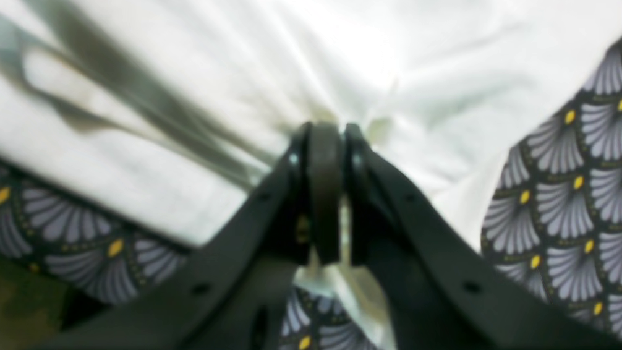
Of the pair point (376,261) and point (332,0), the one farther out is point (332,0).
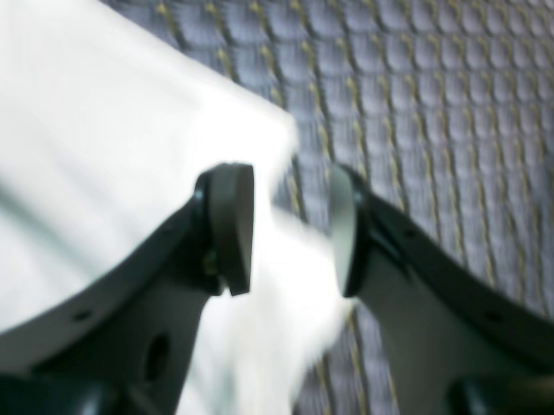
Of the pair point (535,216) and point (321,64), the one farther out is point (535,216).
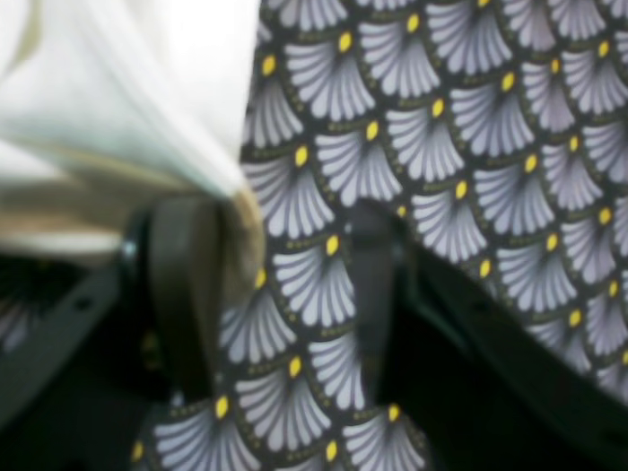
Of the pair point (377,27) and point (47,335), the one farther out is point (377,27).
